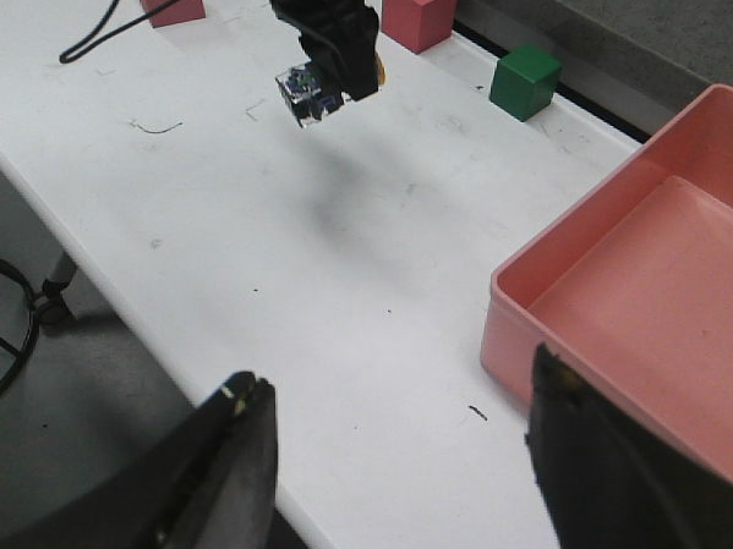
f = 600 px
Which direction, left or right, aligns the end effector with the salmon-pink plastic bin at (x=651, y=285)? Right
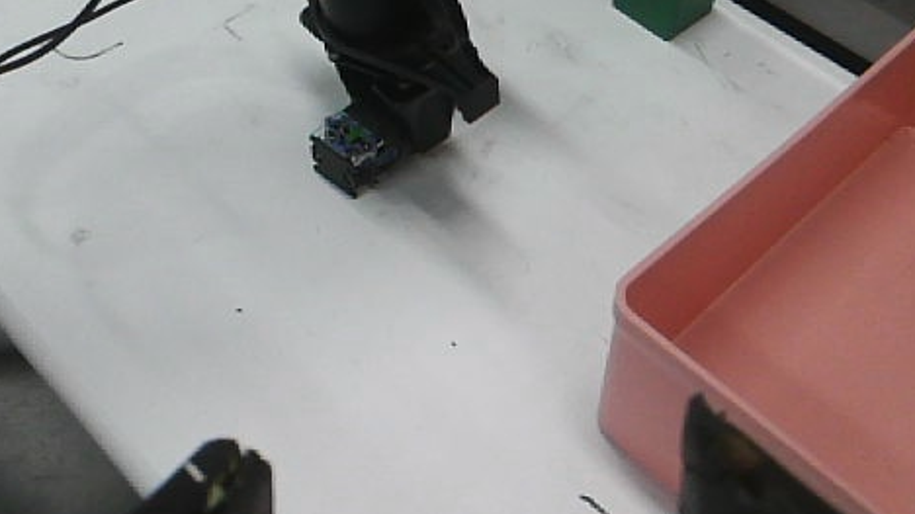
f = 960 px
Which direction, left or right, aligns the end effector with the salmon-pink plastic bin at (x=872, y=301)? Right
